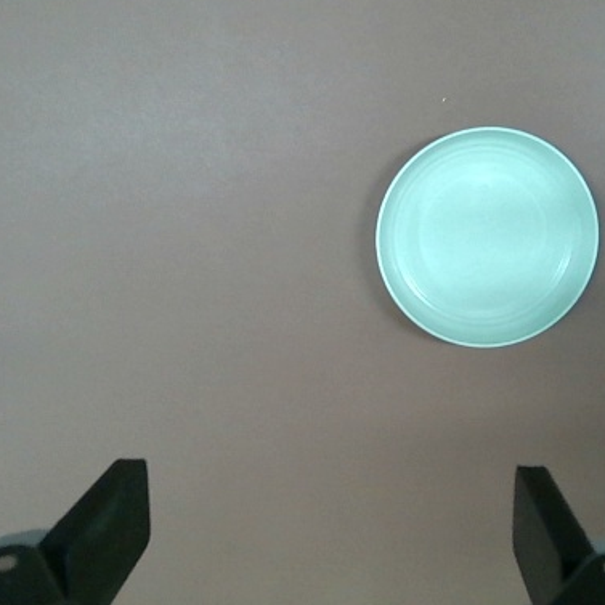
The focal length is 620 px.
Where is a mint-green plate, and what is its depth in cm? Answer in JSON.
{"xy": [488, 214], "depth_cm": 53.1}
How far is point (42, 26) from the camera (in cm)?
52.1
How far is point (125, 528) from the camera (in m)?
0.129
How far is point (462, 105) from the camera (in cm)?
52.0
